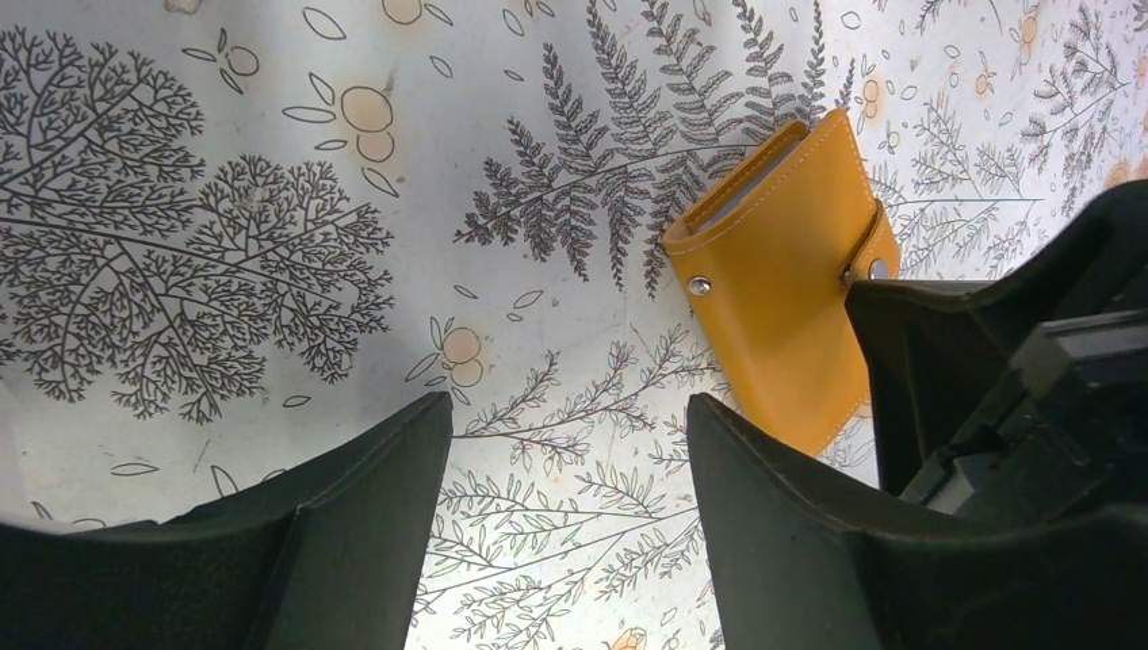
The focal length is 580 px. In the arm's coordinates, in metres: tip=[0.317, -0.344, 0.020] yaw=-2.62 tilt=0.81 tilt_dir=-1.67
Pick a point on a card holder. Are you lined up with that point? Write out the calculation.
Card holder: pixel (783, 233)
Where the gripper would land if lowered vertically: (534, 383)
Gap right in the picture ~ 0.076 m
Gap up in the picture ~ 0.042 m
Picture right, in the arm's axes = (cos(yaw), sin(yaw)) = (cos(-2.62), sin(-2.62)) = (-0.867, -0.498)
Picture up, in the arm's axes = (-sin(yaw), cos(yaw)) = (0.498, -0.867)
Move = gap right * picture right + gap up * picture up = 0.076 * (-0.867, -0.498) + 0.042 * (0.498, -0.867) = (-0.045, -0.074) m
New position = tip + move = (0.317, -0.344) + (-0.045, -0.074) = (0.272, -0.418) m
Distance to move = sqrt((-0.045)**2 + (-0.074)**2) = 0.087 m
Lined up (within 0.02 m)? 0.087 >= 0.02, so no
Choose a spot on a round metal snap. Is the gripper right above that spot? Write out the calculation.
Round metal snap: pixel (699, 285)
Where the gripper would land if lowered vertically: (534, 383)
Gap right in the picture ~ 0.049 m
Gap up in the picture ~ 0.026 m
Picture right, in the arm's axes = (cos(yaw), sin(yaw)) = (cos(-2.62), sin(-2.62)) = (-0.867, -0.498)
Picture up, in the arm's axes = (-sin(yaw), cos(yaw)) = (0.498, -0.867)
Move = gap right * picture right + gap up * picture up = 0.049 * (-0.867, -0.498) + 0.026 * (0.498, -0.867) = (-0.030, -0.047) m
New position = tip + move = (0.317, -0.344) + (-0.030, -0.047) = (0.287, -0.391) m
Distance to move = sqrt((-0.030)**2 + (-0.047)**2) = 0.056 m
Lined up (within 0.02 m)? 0.056 >= 0.02, so no
